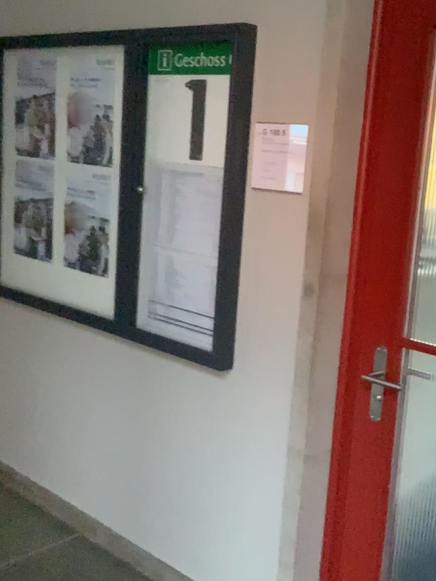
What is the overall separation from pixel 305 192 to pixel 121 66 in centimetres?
100

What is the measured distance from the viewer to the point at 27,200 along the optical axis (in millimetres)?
3381

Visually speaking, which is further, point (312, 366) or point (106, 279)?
point (106, 279)

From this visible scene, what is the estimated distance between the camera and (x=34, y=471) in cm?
357

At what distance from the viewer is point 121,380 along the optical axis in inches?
120

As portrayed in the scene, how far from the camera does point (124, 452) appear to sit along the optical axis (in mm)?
3080

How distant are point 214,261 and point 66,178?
0.91m

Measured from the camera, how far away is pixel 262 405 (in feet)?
8.34

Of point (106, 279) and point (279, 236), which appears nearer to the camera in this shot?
point (279, 236)

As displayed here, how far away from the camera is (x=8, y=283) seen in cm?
352

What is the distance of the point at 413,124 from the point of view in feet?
7.07

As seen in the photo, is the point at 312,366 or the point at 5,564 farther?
the point at 5,564

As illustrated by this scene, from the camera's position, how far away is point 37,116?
129 inches

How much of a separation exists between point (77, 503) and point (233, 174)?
1.64m

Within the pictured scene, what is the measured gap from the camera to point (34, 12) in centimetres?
323

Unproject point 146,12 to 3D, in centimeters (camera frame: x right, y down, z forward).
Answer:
(-26, -100, 275)

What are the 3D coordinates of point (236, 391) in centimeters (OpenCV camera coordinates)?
(6, 34, 262)

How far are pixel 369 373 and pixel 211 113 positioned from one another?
101cm

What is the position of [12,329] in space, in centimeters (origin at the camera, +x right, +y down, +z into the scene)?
(-93, 18, 358)

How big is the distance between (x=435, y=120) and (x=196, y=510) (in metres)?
1.60

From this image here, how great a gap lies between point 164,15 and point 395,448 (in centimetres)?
165
